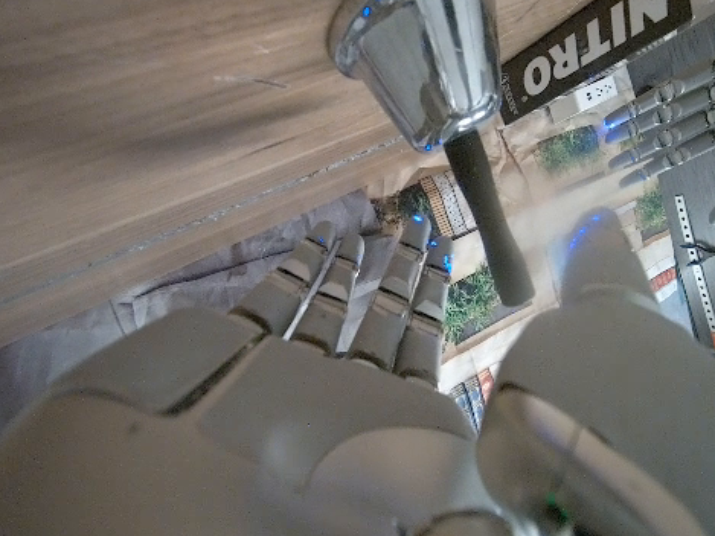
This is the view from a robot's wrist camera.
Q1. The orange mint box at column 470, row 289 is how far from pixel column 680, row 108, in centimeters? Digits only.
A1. No orange mint box in this image.

Q2. how far away is pixel column 11, row 309 from the camera in this shot
(Unit: centimeters) Digits only.
A2. 32.6

Q3. Is there a bell in this image? Answer yes or no.
A3. Yes.

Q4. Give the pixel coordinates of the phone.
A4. Not in this picture.

